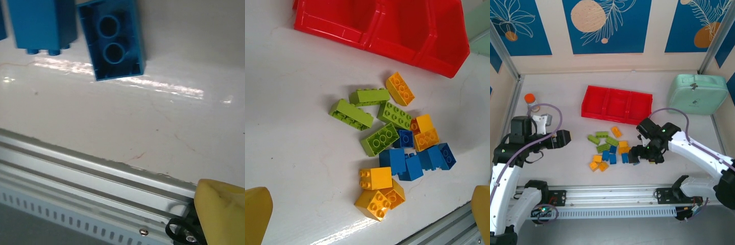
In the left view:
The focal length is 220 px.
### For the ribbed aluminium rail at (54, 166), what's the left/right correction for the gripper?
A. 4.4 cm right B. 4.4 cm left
B.

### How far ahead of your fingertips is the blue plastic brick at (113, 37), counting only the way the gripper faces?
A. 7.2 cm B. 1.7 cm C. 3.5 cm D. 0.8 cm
A.

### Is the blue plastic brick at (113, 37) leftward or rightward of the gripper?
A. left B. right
B.

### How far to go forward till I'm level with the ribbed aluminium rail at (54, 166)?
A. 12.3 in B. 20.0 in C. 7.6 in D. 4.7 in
D.

